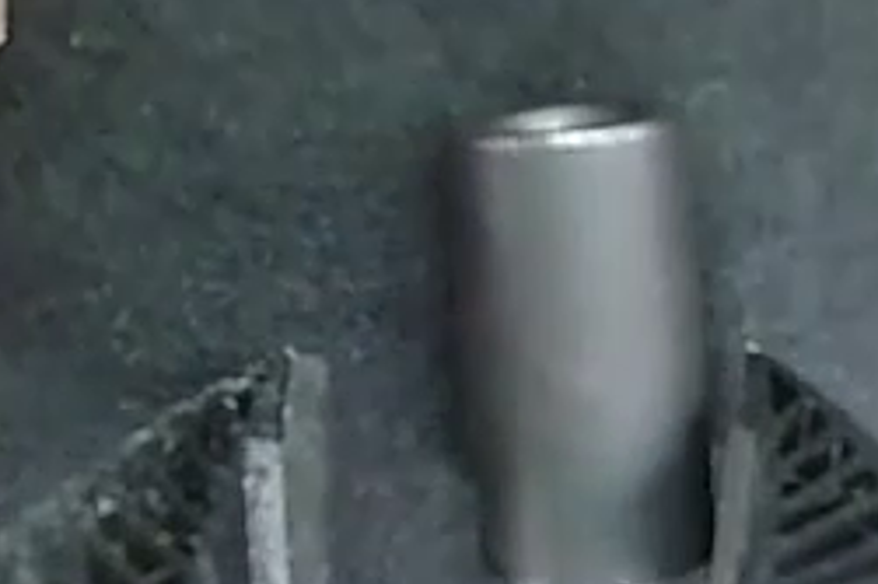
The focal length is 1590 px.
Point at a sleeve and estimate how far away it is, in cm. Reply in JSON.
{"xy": [582, 330], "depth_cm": 13.1}
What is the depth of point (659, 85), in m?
0.141
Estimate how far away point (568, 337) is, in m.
0.131
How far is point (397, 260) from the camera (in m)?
0.144
